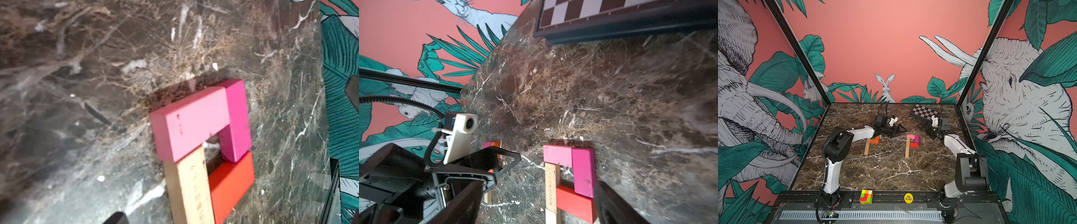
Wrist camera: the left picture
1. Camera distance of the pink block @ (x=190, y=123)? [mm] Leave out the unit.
160
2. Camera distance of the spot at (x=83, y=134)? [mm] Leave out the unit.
132
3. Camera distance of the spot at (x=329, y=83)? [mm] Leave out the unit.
533
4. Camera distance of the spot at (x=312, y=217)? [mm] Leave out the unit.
433
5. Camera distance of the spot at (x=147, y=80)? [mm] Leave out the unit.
154
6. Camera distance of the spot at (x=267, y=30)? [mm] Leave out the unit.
260
